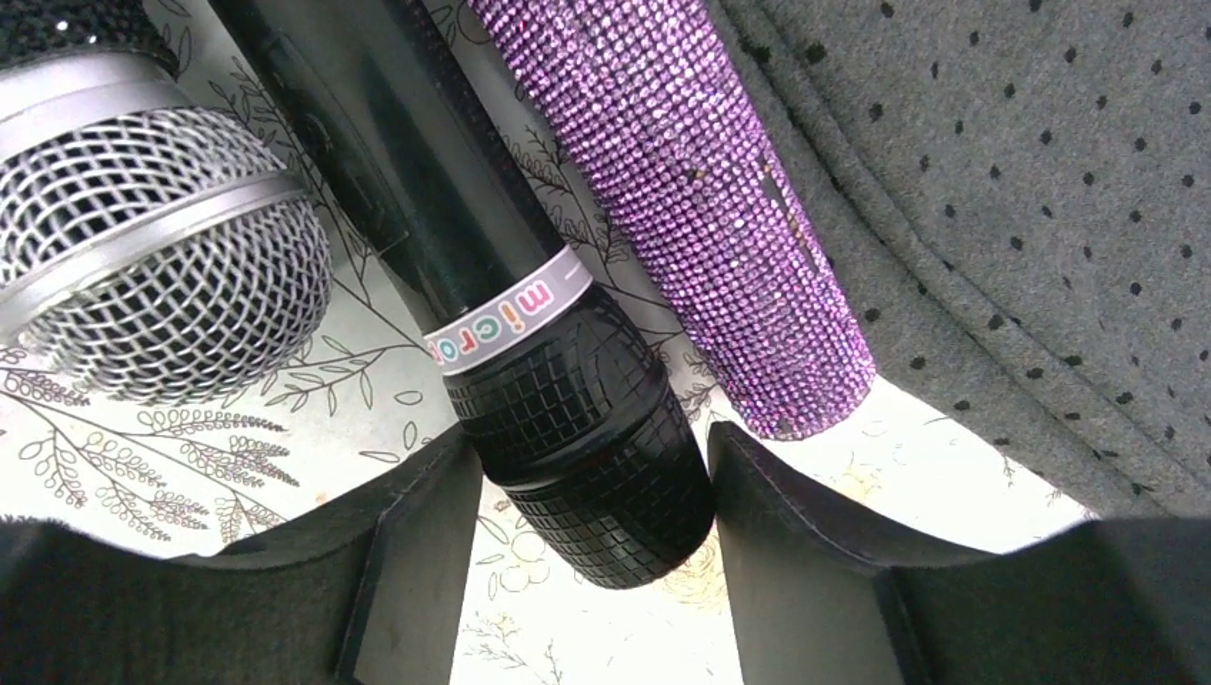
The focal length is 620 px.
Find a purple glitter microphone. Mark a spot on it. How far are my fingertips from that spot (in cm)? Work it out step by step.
Where the fingertips would meet: pixel (599, 426), depth ≈ 14.9 cm
Purple glitter microphone: pixel (620, 64), depth ≈ 11.1 cm
Forward = object depth - fingertip depth = 11.1 - 14.9 = -3.8 cm
Right of the fingertips ≈ 0.4 cm
Down from the fingertips ≈ -7.1 cm
Distance = sqrt(forward^2 + right^2 + down^2) = sqrt((-3.8)^2 + 0.4^2 + (-7.1)^2) = 8.1 cm
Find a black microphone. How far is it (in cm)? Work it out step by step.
Pixel: (569, 413)
Edges: (407, 305), (550, 222)
Span in the image = sqrt((550 - 407)^2 + (305 - 222)^2) = 165 px
True span ≈ 3.1 cm
Distance from the camera = focal length * true span / span in the image = 620 * 3.1 / 165 = 11.6 cm
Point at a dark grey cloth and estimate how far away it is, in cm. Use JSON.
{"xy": [986, 124], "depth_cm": 16.0}
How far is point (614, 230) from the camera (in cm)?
15.5
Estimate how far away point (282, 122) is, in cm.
12.8
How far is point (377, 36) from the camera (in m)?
0.101
